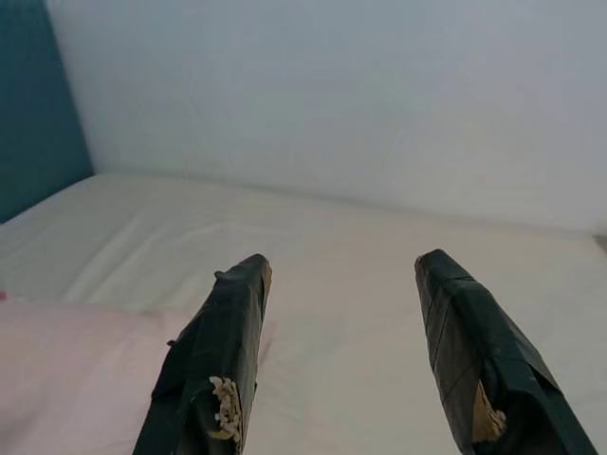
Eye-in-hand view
the depth at the spot at [58, 343]?
[A] 66 centimeters [B] 100 centimeters [C] 43 centimeters
[C]
I want to know how far the spot at [191, 343] is from the camera.
[A] 13 centimeters [B] 7 centimeters
[B]
what is distance of the spot at [125, 272] to the camera
[A] 157 centimeters [B] 749 centimeters [C] 72 centimeters [D] 343 centimeters
[C]
Depth estimate for the spot at [235, 81], please.
[A] 87 centimeters [B] 125 centimeters
[A]
what depth is the spot at [207, 26] at
[A] 51 centimeters [B] 83 centimeters [C] 134 centimeters [D] 217 centimeters
[B]
Estimate the distance from the camera to the spot at [164, 19].
[A] 45 centimeters [B] 85 centimeters
[B]
How far from the spot at [235, 81] is the spot at [164, 19]?
[A] 57 centimeters [B] 34 centimeters [C] 12 centimeters [D] 20 centimeters
[D]
